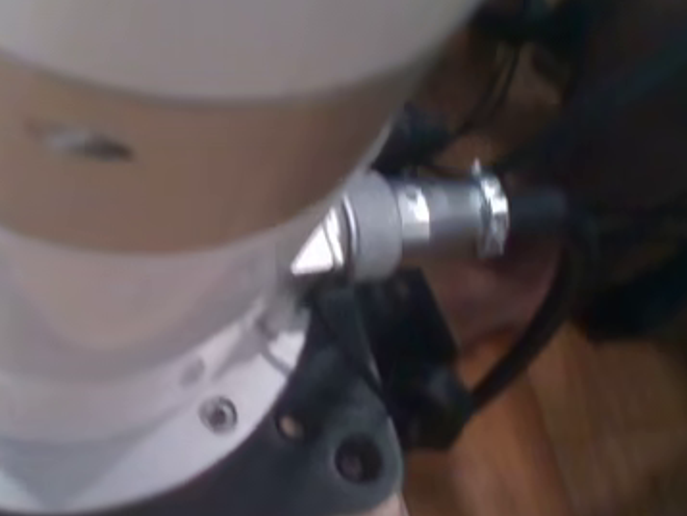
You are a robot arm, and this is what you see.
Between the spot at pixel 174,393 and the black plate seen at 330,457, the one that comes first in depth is the spot at pixel 174,393.
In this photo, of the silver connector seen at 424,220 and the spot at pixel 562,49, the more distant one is the spot at pixel 562,49.
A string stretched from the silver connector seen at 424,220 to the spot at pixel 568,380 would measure 938 millimeters.
